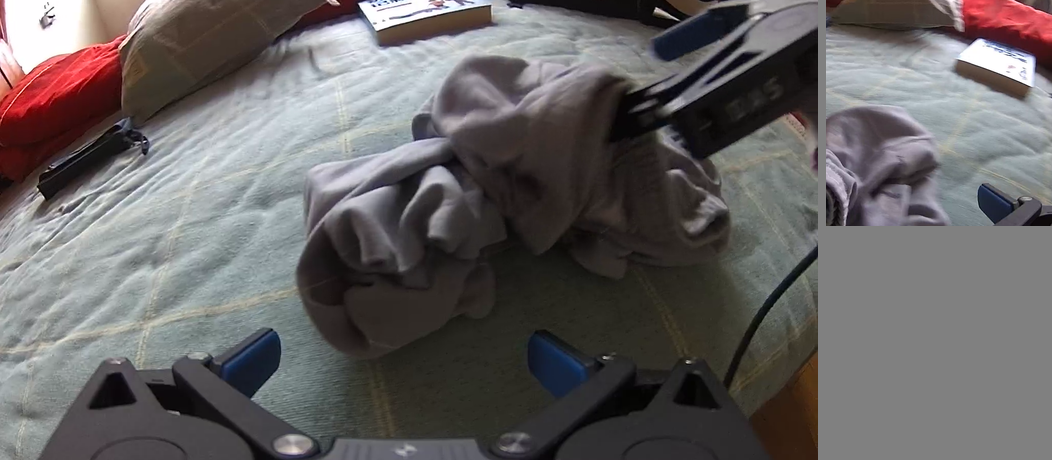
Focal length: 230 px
pixel (868, 13)-pixel (884, 53) closer to camera = pixel (884, 53)
Distance (pixel (868, 13), pixel (1027, 30)) (centimetres) = 52.4
farther from viewpoint pixel (1033, 75) vs pixel (1027, 30) = pixel (1027, 30)
estimated depth of pixel (1001, 37) (centimetres) = 70.6
